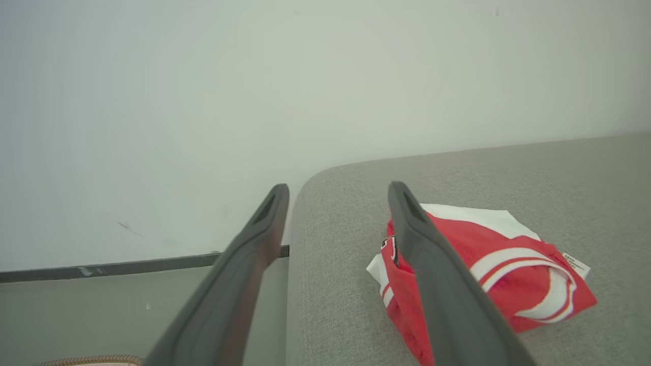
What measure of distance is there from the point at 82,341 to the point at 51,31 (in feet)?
2.105

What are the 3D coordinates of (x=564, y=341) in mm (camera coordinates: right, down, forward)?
(181, 123, 180)

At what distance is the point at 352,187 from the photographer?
38.1 centimetres

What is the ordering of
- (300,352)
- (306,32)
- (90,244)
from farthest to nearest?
(90,244) > (306,32) > (300,352)

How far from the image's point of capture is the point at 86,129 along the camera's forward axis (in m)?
0.466

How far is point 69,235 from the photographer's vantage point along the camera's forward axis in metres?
0.625

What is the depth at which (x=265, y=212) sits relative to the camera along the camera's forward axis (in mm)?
90

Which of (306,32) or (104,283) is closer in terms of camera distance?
(306,32)

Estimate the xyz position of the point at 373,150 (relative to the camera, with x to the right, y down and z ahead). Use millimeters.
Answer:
(99, -62, 522)

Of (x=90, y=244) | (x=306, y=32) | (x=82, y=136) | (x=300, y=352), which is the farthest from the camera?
(x=90, y=244)

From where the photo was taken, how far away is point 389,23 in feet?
1.259

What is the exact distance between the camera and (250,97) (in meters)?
0.446

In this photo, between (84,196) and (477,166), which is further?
(84,196)

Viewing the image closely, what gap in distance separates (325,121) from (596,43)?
492 millimetres

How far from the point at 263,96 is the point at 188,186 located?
10.96 inches

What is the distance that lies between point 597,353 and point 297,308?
24.9cm

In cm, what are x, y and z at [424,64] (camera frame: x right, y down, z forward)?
(16.7, -19.5, 42.3)

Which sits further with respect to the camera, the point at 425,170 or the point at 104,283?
the point at 104,283

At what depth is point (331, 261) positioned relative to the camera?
0.925 feet

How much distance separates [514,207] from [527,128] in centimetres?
29.9

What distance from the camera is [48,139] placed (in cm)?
47.1

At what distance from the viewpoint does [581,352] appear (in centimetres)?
17.2

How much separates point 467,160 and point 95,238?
0.892m
